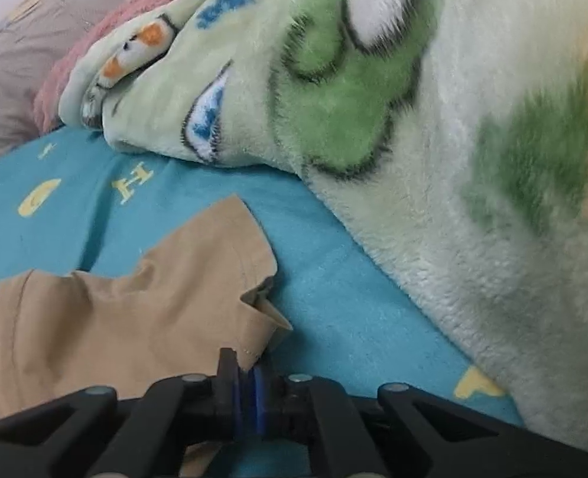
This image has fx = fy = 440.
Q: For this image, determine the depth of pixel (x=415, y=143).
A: The depth is 16.4 centimeters.
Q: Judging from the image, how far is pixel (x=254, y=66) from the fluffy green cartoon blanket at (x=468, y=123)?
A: That's roughly 18.3 centimeters.
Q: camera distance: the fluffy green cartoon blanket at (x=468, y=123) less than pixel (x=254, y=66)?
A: yes
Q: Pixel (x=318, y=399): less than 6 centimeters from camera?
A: no
